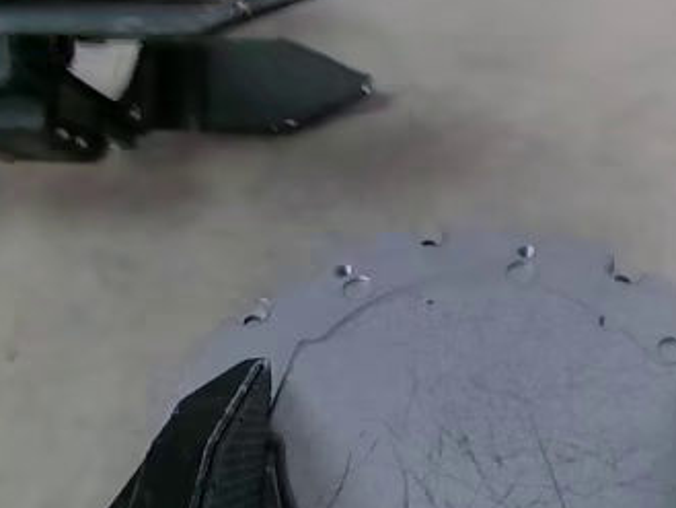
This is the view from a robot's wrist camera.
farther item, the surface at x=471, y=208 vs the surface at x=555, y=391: the surface at x=471, y=208
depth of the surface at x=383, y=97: 10 in
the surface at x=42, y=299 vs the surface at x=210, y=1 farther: the surface at x=42, y=299
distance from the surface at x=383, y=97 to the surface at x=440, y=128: 1 in
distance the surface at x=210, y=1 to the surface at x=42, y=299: 4 in
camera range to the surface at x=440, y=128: 9 in
